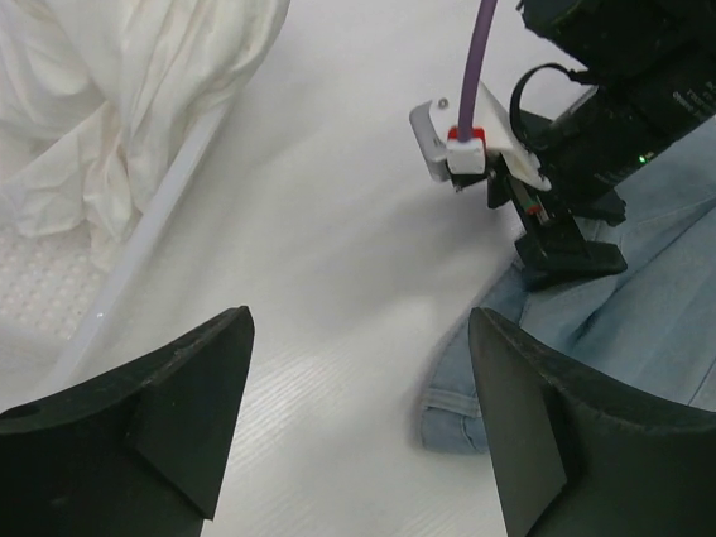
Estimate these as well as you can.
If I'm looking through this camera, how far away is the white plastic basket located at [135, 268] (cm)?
29.3
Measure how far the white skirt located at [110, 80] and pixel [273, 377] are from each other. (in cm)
22.7
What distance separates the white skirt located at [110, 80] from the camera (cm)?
29.5
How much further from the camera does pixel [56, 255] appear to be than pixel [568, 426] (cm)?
31.1
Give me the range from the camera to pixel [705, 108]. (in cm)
24.5
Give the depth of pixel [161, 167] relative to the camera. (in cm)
32.1
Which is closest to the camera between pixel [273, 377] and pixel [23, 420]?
pixel [23, 420]
